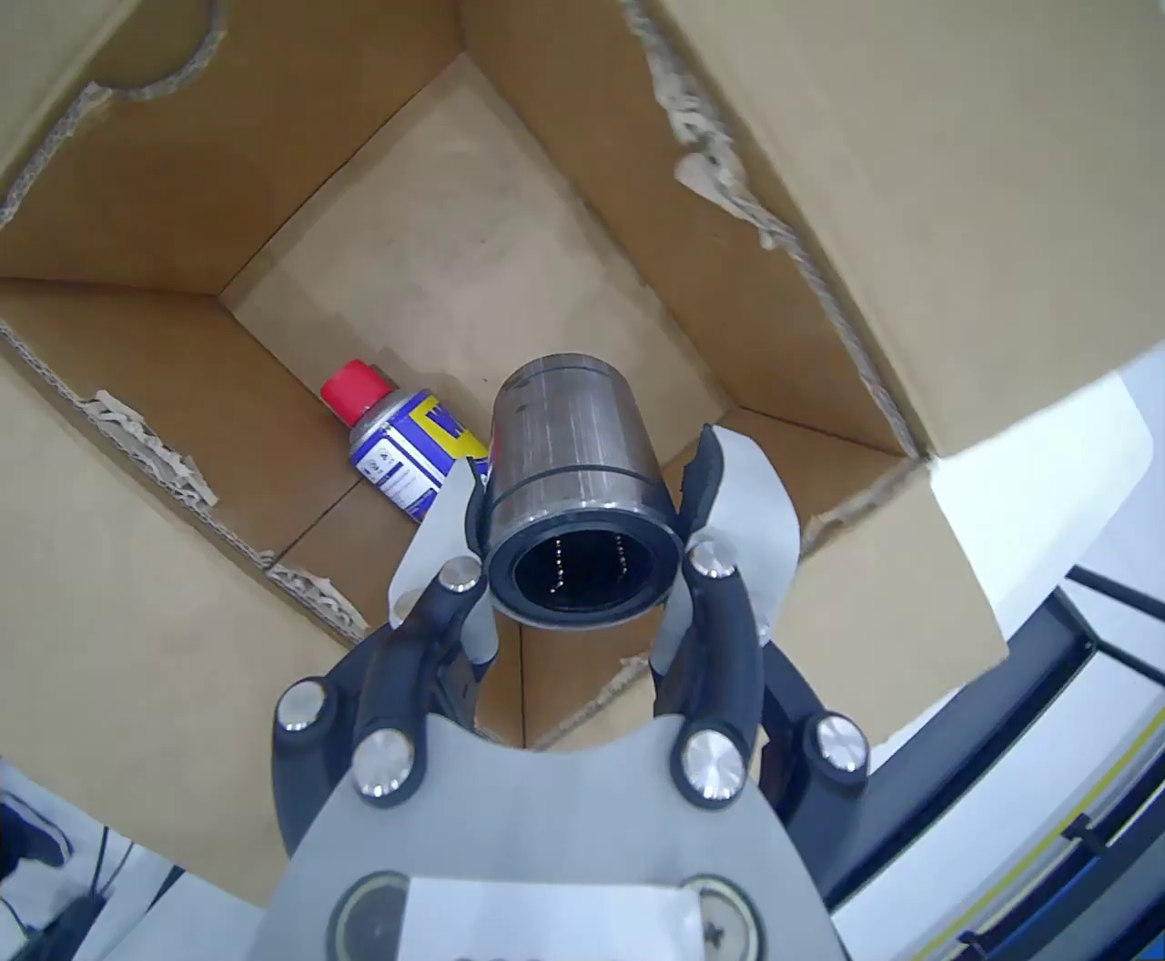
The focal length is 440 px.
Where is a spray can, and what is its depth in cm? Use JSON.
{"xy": [400, 438], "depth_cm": 25.1}
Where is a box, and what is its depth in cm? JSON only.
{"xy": [774, 136], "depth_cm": 12.8}
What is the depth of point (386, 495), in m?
0.275
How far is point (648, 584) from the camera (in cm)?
11.5
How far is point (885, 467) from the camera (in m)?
0.179
